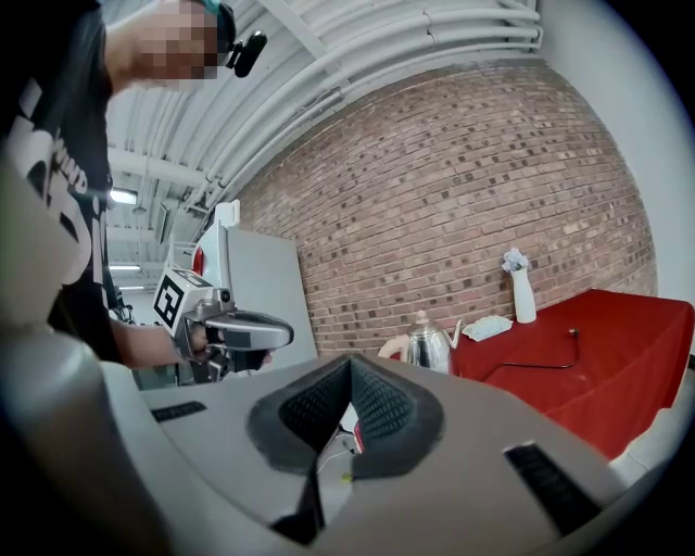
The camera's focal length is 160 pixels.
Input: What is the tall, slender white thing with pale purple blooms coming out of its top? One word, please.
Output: Vase
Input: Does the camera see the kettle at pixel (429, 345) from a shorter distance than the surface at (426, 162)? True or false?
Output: True.
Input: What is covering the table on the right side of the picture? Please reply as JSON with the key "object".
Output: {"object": "red tablecloth"}
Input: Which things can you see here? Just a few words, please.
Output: Person, grippers, kettle, flowers, vase, table, brick wall
